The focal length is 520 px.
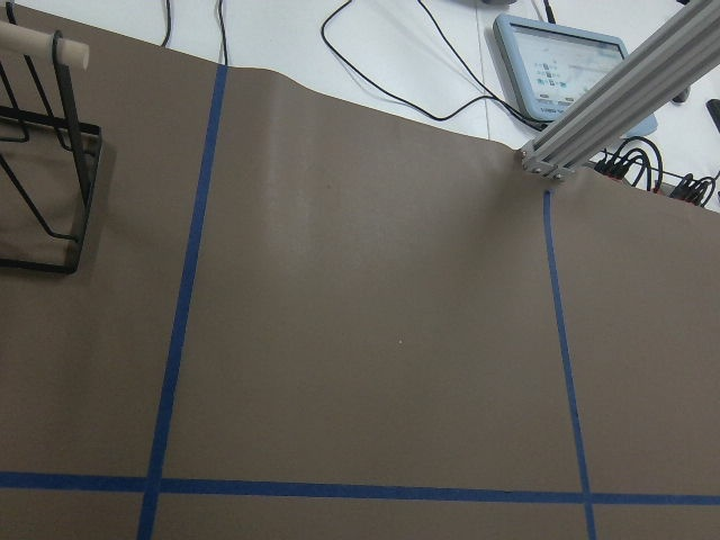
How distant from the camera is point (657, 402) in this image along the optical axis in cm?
59.3

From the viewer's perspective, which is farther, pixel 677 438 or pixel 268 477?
pixel 677 438

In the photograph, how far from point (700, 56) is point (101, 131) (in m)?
0.546

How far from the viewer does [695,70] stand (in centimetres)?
49.1

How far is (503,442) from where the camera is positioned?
0.500m

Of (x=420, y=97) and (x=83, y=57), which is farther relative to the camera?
(x=420, y=97)

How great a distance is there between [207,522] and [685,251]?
2.242 ft

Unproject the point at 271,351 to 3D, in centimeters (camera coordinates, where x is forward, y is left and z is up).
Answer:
(44.7, 7.6, -6.8)

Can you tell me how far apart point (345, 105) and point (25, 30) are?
34.8 cm

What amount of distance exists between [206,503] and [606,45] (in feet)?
3.326

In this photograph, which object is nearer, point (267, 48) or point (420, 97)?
point (267, 48)

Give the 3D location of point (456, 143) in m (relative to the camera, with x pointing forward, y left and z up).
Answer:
(0.621, -0.114, 0.153)

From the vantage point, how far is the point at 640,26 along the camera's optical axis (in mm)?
1115

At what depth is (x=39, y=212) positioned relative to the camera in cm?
41.4

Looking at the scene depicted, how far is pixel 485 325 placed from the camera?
0.542m

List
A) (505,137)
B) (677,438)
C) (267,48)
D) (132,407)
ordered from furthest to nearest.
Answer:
(505,137)
(267,48)
(677,438)
(132,407)

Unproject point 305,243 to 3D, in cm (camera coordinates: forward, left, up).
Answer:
(49.8, 5.2, 2.7)

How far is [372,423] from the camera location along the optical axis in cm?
45.8

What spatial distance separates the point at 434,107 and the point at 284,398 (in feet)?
1.734

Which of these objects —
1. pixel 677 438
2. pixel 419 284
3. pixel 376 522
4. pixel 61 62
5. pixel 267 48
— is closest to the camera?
pixel 61 62

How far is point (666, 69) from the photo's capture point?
491mm

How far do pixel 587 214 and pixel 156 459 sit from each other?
1.844 ft

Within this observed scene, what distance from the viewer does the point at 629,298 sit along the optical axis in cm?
63.8
